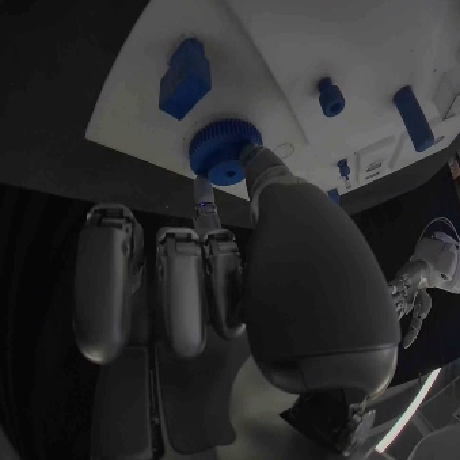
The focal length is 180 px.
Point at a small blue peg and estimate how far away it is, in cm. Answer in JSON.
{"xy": [329, 95], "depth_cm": 8.2}
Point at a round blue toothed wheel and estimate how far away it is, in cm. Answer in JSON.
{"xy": [223, 145], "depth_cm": 12.1}
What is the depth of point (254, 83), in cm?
9.6
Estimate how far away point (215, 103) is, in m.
0.104
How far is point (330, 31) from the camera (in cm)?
6.1
